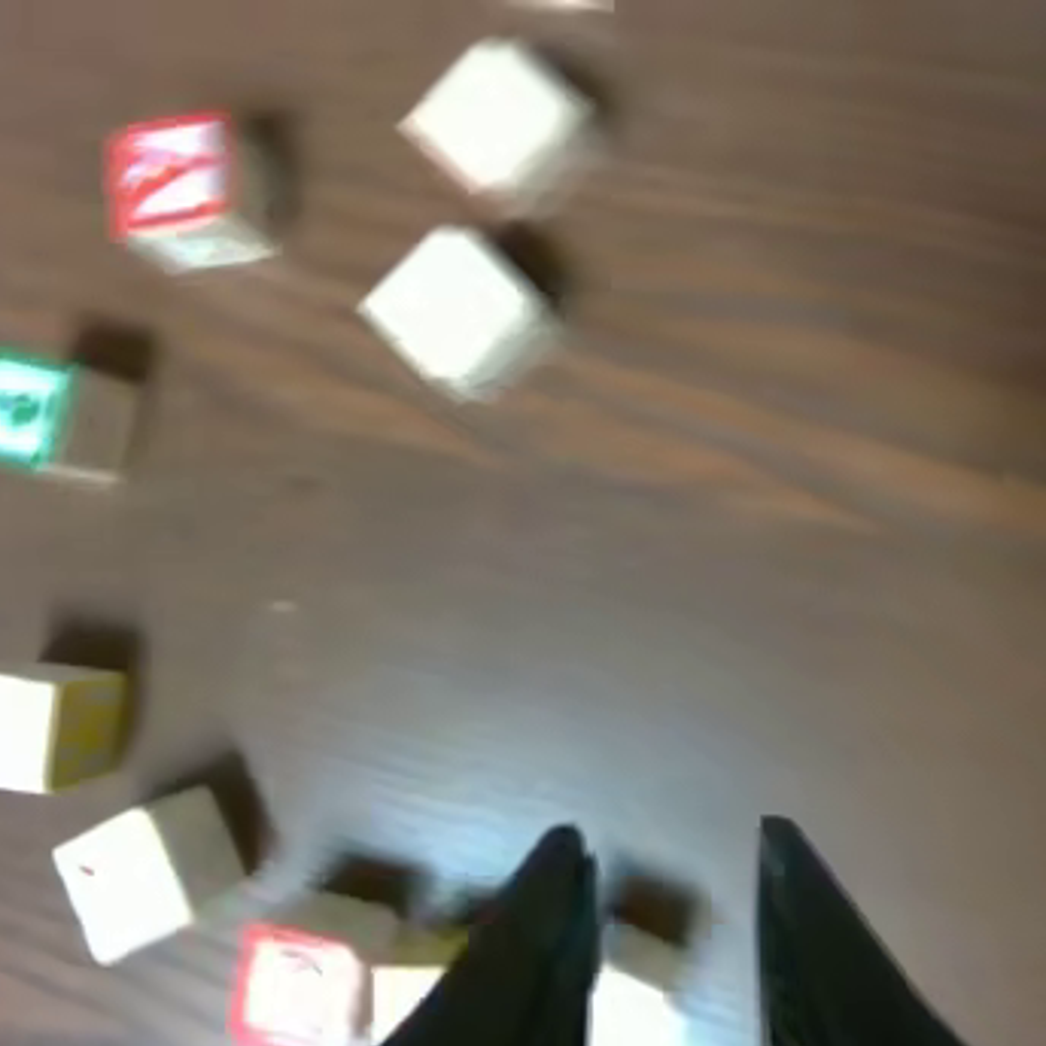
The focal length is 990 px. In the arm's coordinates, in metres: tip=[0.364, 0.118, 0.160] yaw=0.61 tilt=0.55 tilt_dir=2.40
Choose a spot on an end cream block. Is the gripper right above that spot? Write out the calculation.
End cream block: pixel (640, 1029)
Spot straight below the gripper: (742, 740)
Gap right in the picture ≈ -0.023 m
Gap up in the picture ≈ -0.064 m
Picture right, in the arm's axes = (cos(yaw), sin(yaw)) = (cos(0.61), sin(0.61)) = (0.820, 0.573)
Picture up, in the arm's axes = (-sin(yaw), cos(yaw)) = (-0.573, 0.820)
Move = gap right × picture right + gap up × picture up = -0.023 × (0.820, 0.573) + (-0.064) × (-0.573, 0.820) = (0.018, -0.066) m
New position = tip + move = (0.364, 0.118) + (0.018, -0.066) = (0.382, 0.052) m
Length of the move = √(0.018² + (-0.066)²) = 0.068 m
Lined up (within 0.02 m)? 0.068 ≥ 0.02, so no
